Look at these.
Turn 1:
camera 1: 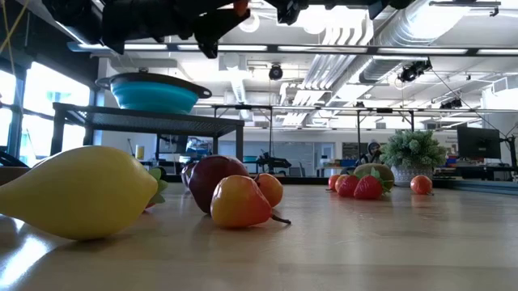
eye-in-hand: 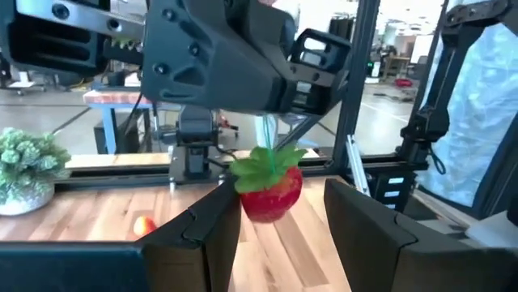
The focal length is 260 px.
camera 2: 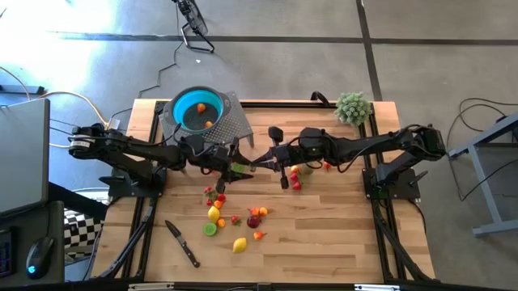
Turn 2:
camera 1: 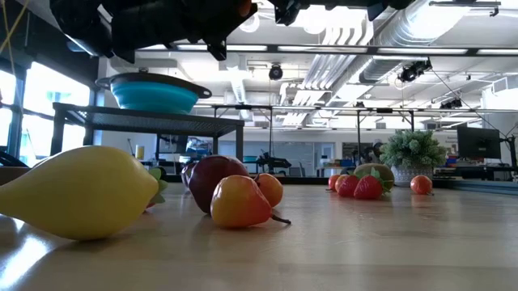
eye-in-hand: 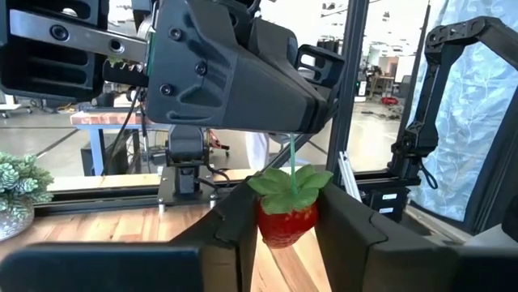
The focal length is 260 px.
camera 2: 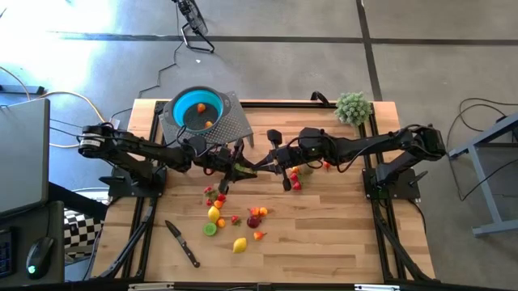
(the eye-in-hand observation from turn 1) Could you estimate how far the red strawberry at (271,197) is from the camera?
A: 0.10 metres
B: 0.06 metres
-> A: 0.10 metres
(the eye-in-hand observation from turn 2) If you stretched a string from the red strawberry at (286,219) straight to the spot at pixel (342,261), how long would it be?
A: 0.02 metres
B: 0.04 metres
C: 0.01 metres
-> A: 0.02 metres
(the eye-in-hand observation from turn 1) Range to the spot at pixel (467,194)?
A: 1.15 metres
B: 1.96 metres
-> B: 1.96 metres
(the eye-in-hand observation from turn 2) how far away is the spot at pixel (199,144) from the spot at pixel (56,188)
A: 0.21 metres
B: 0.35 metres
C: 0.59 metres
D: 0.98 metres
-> B: 0.35 metres
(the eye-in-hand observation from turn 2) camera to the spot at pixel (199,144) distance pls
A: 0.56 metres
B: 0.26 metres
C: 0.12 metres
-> A: 0.56 metres
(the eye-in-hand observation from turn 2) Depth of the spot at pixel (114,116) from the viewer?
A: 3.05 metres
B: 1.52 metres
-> B: 1.52 metres
